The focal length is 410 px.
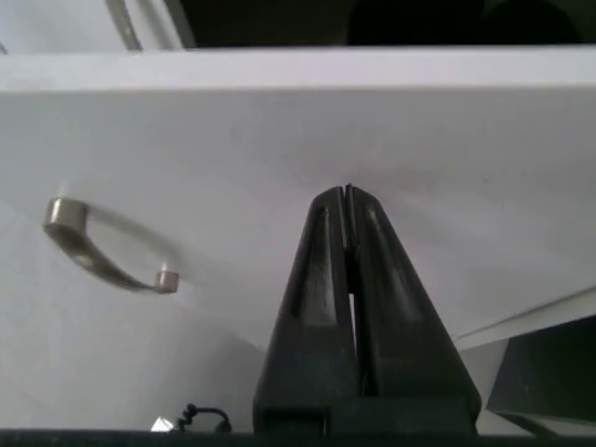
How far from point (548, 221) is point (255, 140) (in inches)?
5.05

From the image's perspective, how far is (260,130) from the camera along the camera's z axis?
5.42 inches

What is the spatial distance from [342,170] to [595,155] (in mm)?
83

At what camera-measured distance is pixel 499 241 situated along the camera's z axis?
194 millimetres

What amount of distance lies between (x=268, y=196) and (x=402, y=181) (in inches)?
2.40

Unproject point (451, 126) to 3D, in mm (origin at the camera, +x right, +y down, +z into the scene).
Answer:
(47, -30, 121)

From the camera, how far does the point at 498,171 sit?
141 millimetres

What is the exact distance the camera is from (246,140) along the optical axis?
0.145 m

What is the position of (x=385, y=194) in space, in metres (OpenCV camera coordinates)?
(0.036, -0.012, 0.166)

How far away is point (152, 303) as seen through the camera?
37.48 inches

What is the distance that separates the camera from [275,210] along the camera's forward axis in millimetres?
194

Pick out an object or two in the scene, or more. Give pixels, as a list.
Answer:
- handle (93, 261)

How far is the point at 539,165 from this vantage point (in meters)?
0.134

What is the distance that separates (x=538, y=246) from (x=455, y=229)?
0.151 feet

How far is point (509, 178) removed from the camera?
14.3cm
